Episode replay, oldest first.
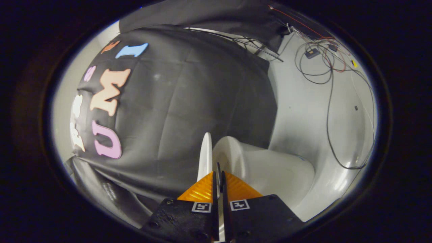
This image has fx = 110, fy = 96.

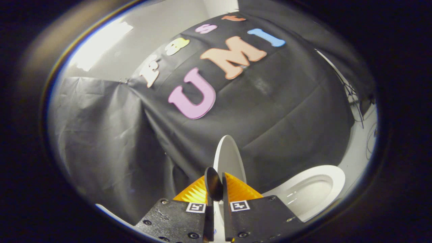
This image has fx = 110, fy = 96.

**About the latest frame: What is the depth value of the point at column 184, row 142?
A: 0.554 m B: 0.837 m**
A

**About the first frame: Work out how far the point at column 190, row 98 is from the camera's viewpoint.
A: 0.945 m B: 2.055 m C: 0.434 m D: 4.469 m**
C

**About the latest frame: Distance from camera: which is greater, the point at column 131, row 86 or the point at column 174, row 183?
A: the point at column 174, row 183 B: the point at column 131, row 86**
B

